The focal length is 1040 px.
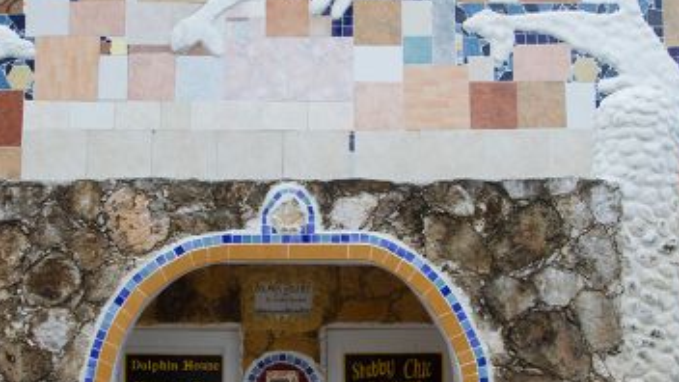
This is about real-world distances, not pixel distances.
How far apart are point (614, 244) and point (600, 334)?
0.54 m

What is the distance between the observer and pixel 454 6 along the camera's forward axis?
7065 mm

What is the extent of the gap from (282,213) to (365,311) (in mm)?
1860

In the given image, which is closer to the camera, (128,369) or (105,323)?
(105,323)

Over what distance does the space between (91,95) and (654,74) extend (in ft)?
12.4

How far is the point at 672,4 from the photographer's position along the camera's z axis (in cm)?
724

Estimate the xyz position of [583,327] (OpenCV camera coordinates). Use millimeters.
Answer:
(1423, 798, 6114)

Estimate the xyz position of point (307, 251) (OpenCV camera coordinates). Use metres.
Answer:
(-0.19, 0.36, 6.12)

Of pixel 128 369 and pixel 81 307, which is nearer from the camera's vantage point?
pixel 81 307

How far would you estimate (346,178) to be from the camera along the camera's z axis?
645cm

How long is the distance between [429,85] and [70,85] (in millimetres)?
2394

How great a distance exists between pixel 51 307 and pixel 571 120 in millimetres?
3576

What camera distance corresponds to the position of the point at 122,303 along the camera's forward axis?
6019 millimetres

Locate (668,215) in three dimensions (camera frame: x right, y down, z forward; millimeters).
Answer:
(1955, 148, 6283)

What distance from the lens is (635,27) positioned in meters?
7.14

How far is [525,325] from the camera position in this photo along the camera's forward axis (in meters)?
6.11

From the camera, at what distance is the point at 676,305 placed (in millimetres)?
6180

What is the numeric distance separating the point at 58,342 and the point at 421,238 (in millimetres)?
2216

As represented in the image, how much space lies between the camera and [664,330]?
6.13 m

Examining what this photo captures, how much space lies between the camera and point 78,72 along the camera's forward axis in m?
6.92
